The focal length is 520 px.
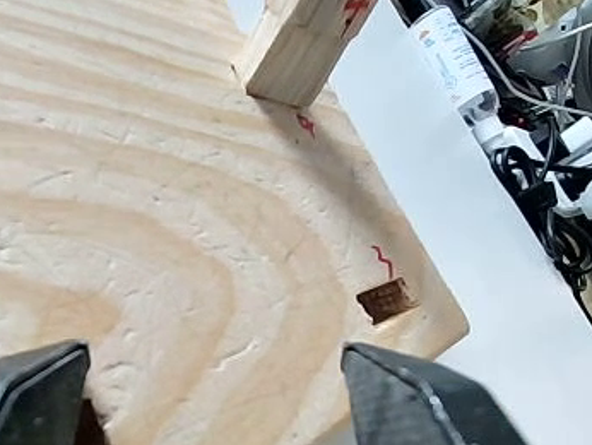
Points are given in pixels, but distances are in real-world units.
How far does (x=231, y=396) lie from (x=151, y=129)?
0.080 metres

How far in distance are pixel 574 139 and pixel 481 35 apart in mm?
139

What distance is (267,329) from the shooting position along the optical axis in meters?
0.133

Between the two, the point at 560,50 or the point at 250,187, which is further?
the point at 560,50

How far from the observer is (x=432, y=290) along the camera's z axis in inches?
7.88

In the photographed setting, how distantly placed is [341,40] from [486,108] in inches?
13.31

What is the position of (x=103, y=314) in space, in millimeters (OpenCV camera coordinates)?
(-41, 19, 106)

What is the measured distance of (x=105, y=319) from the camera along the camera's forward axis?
105mm

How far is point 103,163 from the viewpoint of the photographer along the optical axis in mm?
131

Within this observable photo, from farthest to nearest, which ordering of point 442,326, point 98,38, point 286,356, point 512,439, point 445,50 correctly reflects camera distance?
1. point 445,50
2. point 442,326
3. point 98,38
4. point 286,356
5. point 512,439

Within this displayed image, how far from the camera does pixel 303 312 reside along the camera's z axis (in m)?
0.145

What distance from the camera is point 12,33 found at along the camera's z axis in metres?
0.138

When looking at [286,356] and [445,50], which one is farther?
[445,50]

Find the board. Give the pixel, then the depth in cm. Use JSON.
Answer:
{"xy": [11, 211], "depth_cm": 10.5}

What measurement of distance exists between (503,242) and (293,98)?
9.85 inches

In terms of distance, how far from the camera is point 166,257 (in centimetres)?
12.6

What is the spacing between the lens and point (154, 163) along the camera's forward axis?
143 mm

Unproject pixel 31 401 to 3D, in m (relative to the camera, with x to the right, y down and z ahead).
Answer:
(-0.038, 0.026, 0.068)
